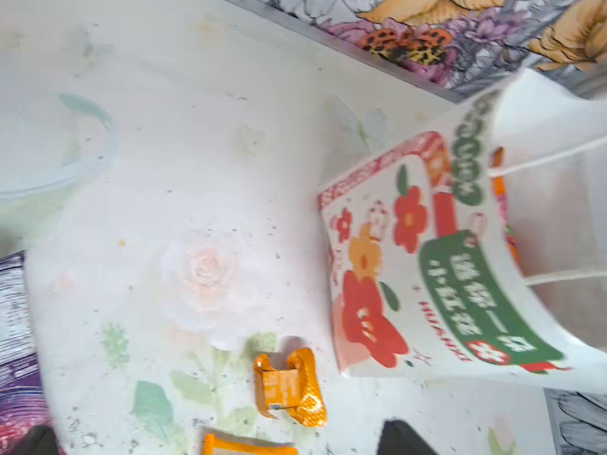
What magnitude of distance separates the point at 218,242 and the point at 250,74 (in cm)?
20.7

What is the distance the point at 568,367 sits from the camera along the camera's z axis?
266mm

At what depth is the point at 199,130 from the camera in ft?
1.432

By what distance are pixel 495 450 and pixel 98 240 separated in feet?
1.842

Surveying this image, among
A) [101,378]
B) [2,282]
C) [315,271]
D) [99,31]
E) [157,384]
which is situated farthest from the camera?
[315,271]

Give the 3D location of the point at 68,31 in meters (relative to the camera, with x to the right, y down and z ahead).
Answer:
(-0.231, -0.180, 0.368)

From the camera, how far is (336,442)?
45.6cm

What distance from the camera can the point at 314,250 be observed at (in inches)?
19.64

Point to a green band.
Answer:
(479, 297)

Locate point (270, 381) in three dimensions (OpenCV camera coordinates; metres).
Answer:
(-0.036, 0.136, 0.402)

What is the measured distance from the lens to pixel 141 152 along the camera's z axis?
0.389 meters

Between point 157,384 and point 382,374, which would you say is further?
point 382,374

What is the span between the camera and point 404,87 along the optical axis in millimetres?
696

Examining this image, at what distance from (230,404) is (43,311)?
18.6 cm

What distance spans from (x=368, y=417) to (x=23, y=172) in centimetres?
42.4

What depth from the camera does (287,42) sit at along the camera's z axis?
0.556 metres

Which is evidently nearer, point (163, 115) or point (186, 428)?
point (186, 428)

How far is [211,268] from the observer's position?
40.8 centimetres
